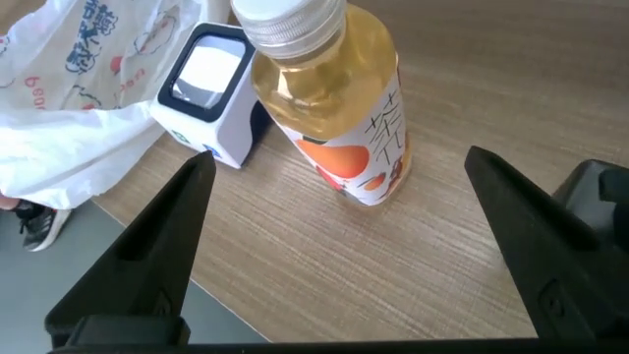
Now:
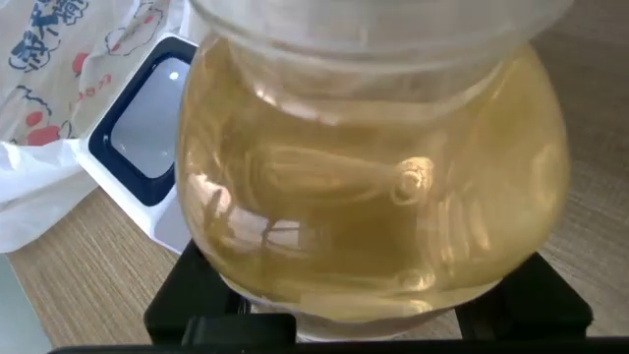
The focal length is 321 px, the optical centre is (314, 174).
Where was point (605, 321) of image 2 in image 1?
[488, 142]
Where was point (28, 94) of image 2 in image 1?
[81, 92]
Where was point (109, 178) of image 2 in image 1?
[177, 114]
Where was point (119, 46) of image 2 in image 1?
[145, 47]
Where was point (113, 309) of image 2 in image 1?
hidden
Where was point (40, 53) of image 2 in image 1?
[87, 59]
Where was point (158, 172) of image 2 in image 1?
[213, 102]
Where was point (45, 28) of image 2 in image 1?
[89, 39]
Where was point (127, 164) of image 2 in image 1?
[190, 104]
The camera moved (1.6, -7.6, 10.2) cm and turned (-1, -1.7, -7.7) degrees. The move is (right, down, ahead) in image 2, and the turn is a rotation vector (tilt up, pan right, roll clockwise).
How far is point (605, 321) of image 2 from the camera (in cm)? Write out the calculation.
Same point in image 1: (488, 142)
Lens distortion: small
Without the rotation = (488, 142) rotated by (1, 1.7, 7.7) degrees = (504, 160)
Parallax in y = 160 - 321 = -161 px
Pixels from centre = 160 - 174 = -14 px
Depth = (focal length * move down - pixels from centre * move ahead) / parallax = (321 * (-7.6) - (-14) * 10.2) / (-161) = (-2439.6 - (-142.8)) / (-161) = -2296.8 / (-161) = 14.3 cm
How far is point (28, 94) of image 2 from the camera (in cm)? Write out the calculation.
Same point in image 1: (81, 92)
Lens distortion: small
Without the rotation = (81, 92) rotated by (1, 1.7, 7.7) degrees = (107, 58)
Parallax in x = 107 - 28 = 79 px
Pixels from centre = 107 - 314 = -207 px
Depth = (focal length * move right - pixels from centre * move ahead) / parallax = (321 * 1.6 - (-207) * 10.2) / 79 = (513.6 - (-2111.4)) / 79 = 2625 / 79 = 33.2 cm
